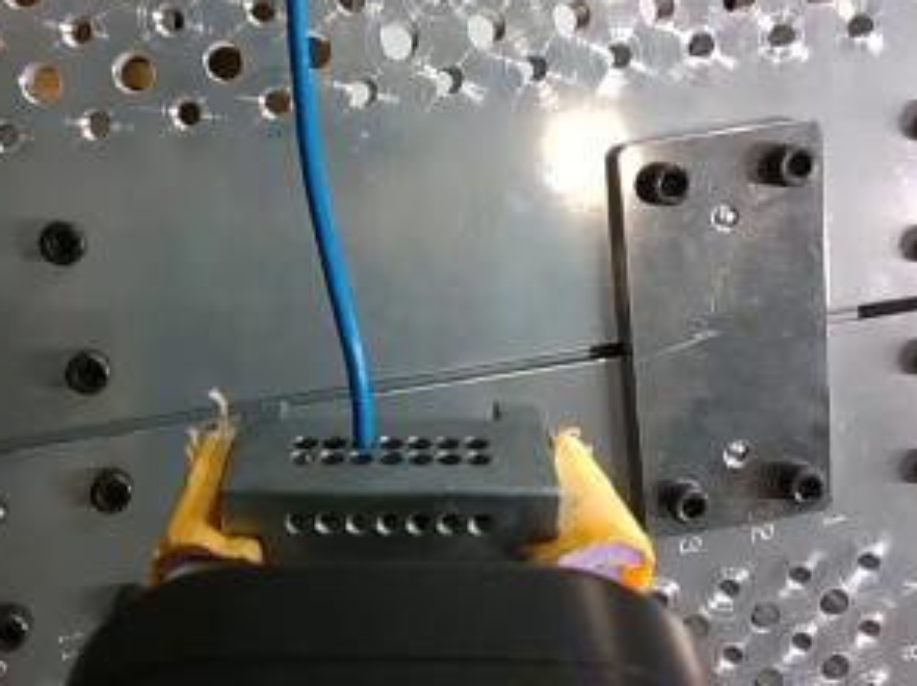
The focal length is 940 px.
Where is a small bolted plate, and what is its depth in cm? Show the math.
Position in the image: (718, 254)
Opposite edges: (713, 131), (744, 523)
Size in pixels = sqrt((744 - 713)^2 + (523 - 131)^2) = 393 px
Real size ≈ 10.0 cm
Distance from the camera = focal length * real size / size in pixels = 940 * 10.0 / 393 = 23.9 cm
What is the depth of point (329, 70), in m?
0.213
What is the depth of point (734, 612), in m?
0.255
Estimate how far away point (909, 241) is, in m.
0.238
